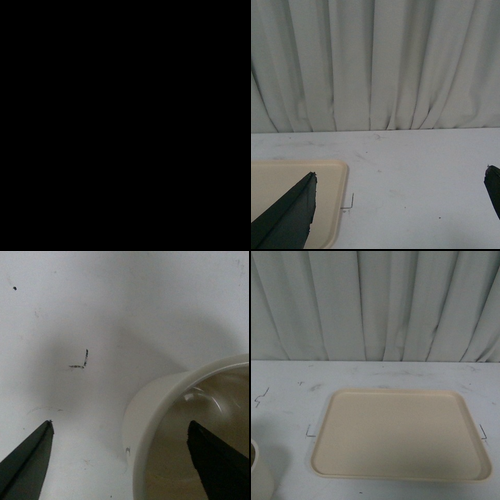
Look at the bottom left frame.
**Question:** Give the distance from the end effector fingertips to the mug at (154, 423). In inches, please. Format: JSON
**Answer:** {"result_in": 0.9}

